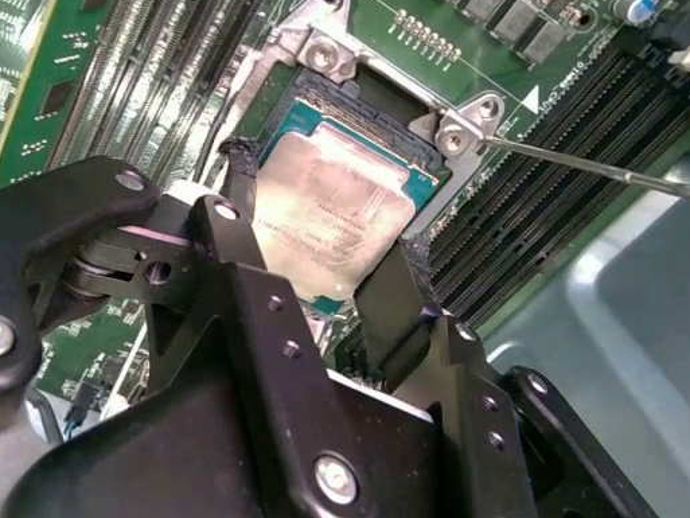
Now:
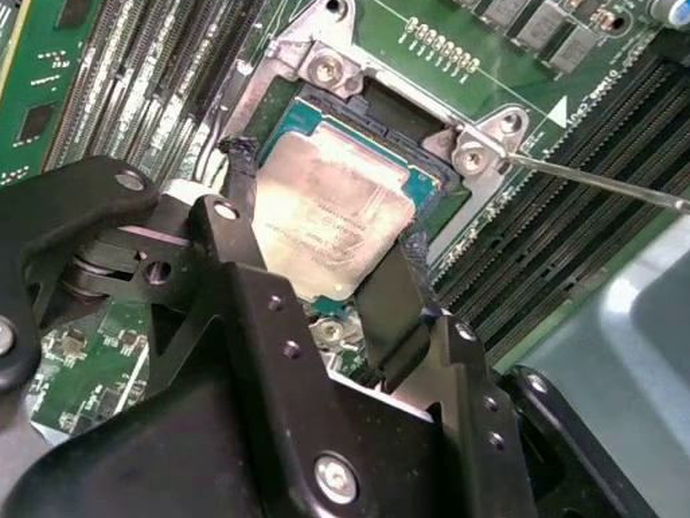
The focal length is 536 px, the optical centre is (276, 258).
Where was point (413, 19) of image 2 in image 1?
[402, 11]
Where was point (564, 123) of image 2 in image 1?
[536, 109]
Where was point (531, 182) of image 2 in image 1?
[507, 163]
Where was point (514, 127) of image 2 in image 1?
[491, 112]
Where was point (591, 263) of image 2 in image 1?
[559, 238]
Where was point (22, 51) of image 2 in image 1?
[50, 32]
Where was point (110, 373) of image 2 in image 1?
[113, 341]
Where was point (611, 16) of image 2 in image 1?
[578, 13]
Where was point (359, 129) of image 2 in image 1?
[353, 115]
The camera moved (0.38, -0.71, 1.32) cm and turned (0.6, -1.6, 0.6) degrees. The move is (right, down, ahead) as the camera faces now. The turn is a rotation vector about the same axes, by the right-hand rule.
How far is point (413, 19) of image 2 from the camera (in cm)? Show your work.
Same point in image 1: (402, 11)
Lens distortion: small
Corrected for the turn = (402, 11) rotated by (-0.6, 1.6, -0.6) degrees = (415, 15)
Disparity in y = 15 − 19 = -4 px, too small to triangulate
Depth by eye ≈ 12.9 cm
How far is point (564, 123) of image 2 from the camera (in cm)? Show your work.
Same point in image 1: (536, 109)
Lens distortion: small
Corrected for the turn = (536, 109) rotated by (-0.6, 1.6, -0.6) degrees = (552, 110)
Disparity in y = 110 − 123 = -13 px
Pixels from centre = 110 − 258 = -148 px
Depth = (focal length × move down − pixels from centre × move ahead) / disparity = (536 × (-0.71) − (-148) × 1.32) / (-13) = (-380.56 − (-195.36)) / (-13) = -185.2 / (-13) = 14.2 cm
